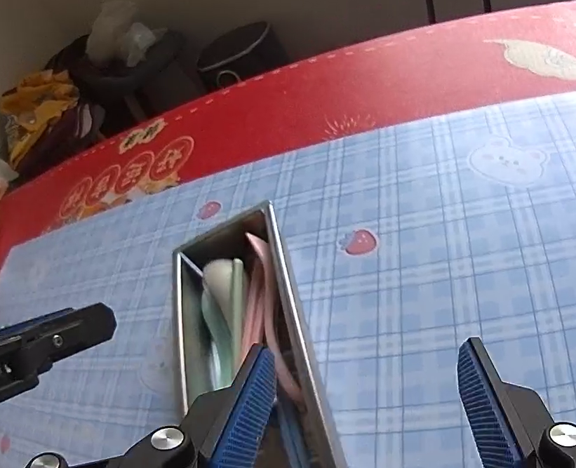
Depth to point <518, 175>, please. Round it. about 30 cm
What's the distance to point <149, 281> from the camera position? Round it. about 42 cm
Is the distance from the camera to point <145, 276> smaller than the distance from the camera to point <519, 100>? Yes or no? no
